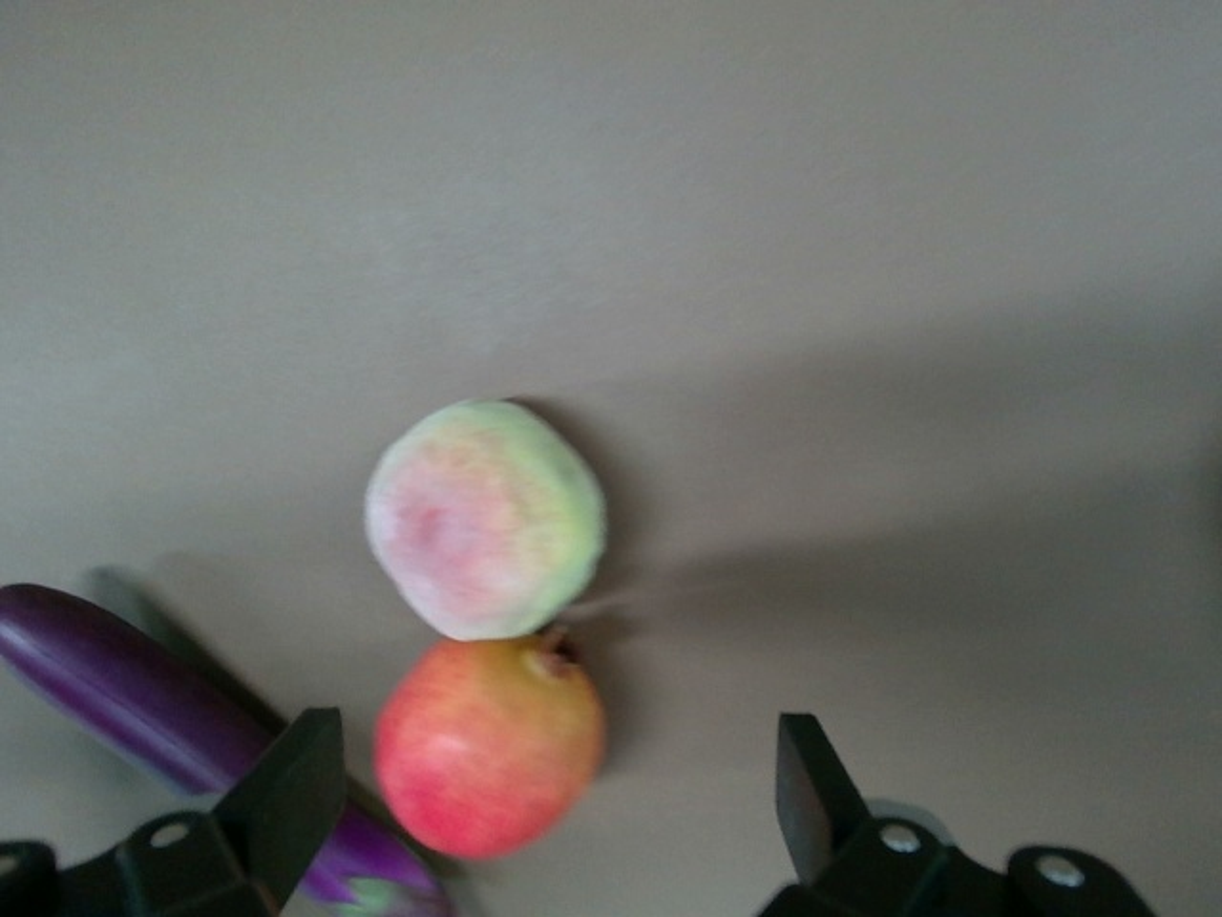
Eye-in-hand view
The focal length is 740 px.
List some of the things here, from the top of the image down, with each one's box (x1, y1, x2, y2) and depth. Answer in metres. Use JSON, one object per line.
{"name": "pink green peach", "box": [365, 401, 605, 640], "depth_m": 0.220}
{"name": "purple eggplant", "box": [0, 585, 453, 917], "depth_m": 0.288}

